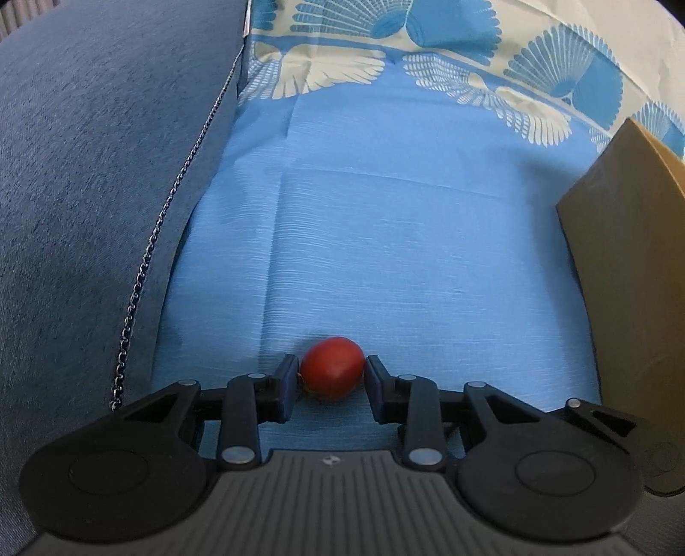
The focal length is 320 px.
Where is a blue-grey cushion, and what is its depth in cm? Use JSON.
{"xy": [86, 193], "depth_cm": 9.8}
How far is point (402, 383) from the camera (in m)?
0.105
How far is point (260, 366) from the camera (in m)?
0.173
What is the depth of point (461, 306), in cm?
20.4
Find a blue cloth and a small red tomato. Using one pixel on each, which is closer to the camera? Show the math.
Blue cloth: at (407, 235), depth ≈ 22.2 cm
Small red tomato: at (332, 368), depth ≈ 14.3 cm
Depths: 14.3 < 22.2
Answer: small red tomato
